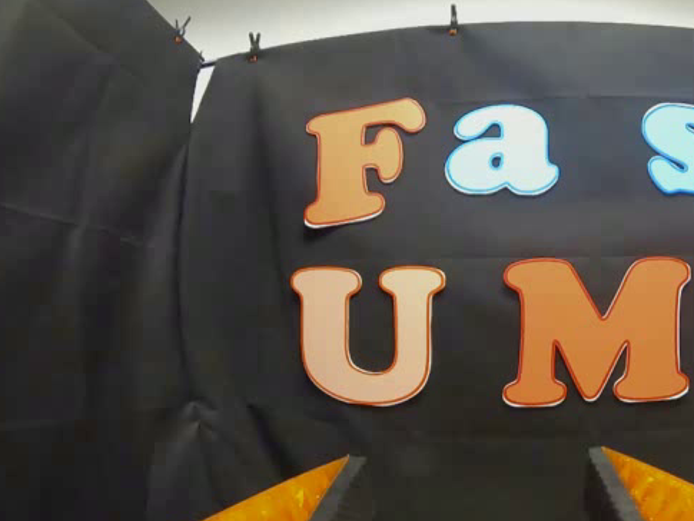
Operator: How far away from the viewer does pixel (636, 89) sit? Use a full sentence.
Robot: Along the camera's viewing axis, pixel (636, 89) is 813 millimetres out.
Operator: What's the straight distance from pixel (636, 89) over to pixel (326, 67)? Use a full sentence.
Robot: The Euclidean distance from pixel (636, 89) to pixel (326, 67) measures 778 millimetres.
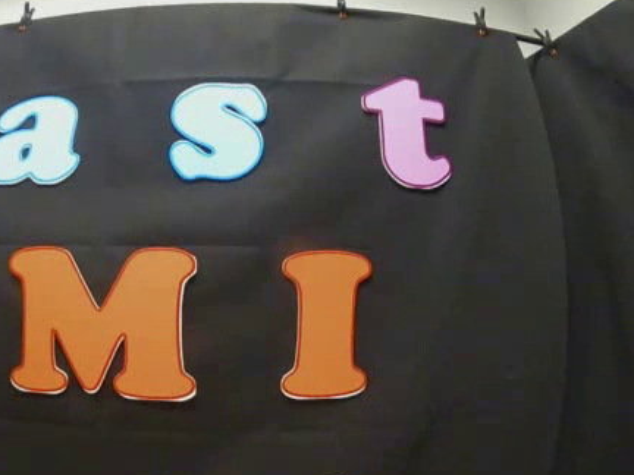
Operator: How far away from the viewer does pixel (100, 452) sit? Use a full sentence.
Robot: Along the camera's viewing axis, pixel (100, 452) is 754 millimetres out.
Operator: What's the straight distance from pixel (100, 452) over to pixel (31, 461)? Use a full sentence.
Robot: The Euclidean distance from pixel (100, 452) to pixel (31, 461) measures 161 millimetres.
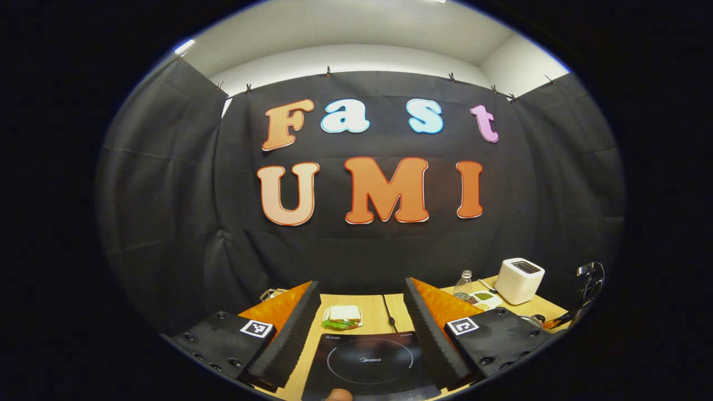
Operator: How far away from the viewer does pixel (493, 175) sit? Use a full sentence.
Robot: Along the camera's viewing axis, pixel (493, 175) is 761 millimetres out.
Operator: What's the straight distance from pixel (361, 268) over to pixel (493, 175)? Use a full sentence.
Robot: The Euclidean distance from pixel (361, 268) to pixel (493, 175) measures 906 millimetres.
